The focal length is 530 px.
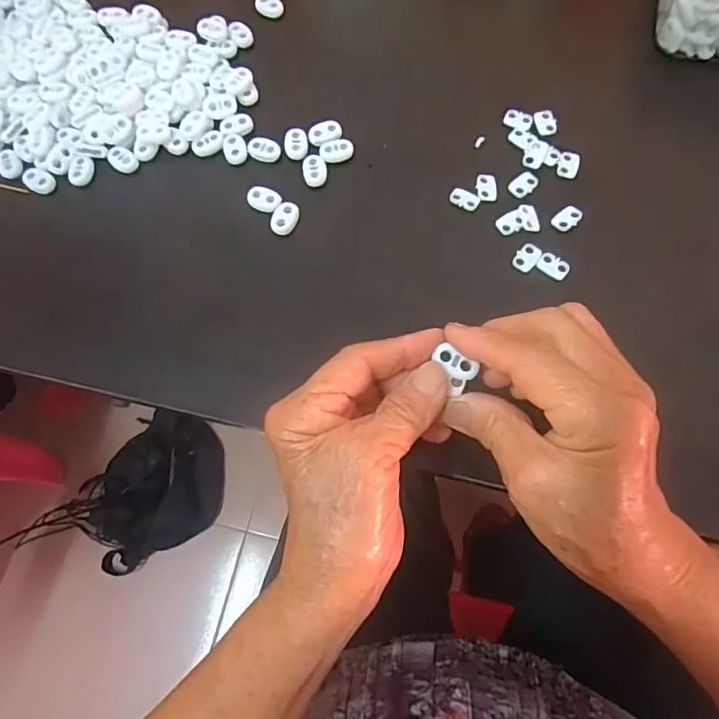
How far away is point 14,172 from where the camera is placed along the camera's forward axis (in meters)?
0.355

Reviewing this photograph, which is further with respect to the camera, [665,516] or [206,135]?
[206,135]

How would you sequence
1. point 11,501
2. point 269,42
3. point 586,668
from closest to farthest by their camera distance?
point 269,42, point 586,668, point 11,501

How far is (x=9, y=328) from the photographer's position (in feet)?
1.318

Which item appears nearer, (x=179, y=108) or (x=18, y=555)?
(x=179, y=108)

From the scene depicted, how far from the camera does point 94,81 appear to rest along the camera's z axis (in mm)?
366

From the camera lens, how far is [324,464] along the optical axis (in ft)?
0.704

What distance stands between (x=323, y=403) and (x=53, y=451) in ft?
3.251

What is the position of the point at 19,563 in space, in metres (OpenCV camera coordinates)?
(-0.650, 0.389, 1.012)

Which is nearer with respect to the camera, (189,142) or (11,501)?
(189,142)

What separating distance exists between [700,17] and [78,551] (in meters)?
1.195

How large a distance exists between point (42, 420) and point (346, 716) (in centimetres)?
88.6

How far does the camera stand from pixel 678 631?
0.689 ft

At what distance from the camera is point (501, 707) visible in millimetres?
303

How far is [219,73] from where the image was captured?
370 mm

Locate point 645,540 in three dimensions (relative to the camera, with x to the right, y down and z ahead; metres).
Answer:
(0.111, 0.070, 0.205)

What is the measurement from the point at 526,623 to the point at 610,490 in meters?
0.687

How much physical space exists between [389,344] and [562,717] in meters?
0.243

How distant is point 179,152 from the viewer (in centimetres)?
35.9

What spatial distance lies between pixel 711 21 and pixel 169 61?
1.181 ft

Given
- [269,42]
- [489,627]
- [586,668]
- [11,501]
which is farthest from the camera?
[11,501]

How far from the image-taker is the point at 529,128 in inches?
14.05

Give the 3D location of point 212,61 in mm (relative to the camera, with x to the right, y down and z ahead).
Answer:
(-104, -211, 374)
